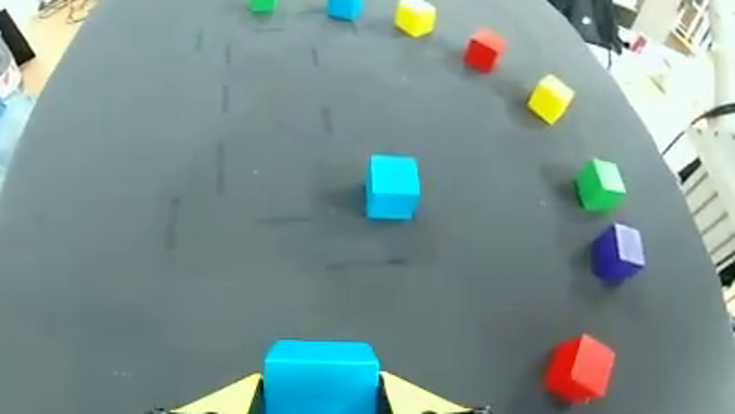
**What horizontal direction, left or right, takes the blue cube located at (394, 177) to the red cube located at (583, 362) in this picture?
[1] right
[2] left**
1

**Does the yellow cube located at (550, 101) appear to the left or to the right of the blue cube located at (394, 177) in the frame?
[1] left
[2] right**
2

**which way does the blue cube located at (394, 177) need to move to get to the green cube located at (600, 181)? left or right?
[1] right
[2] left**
1

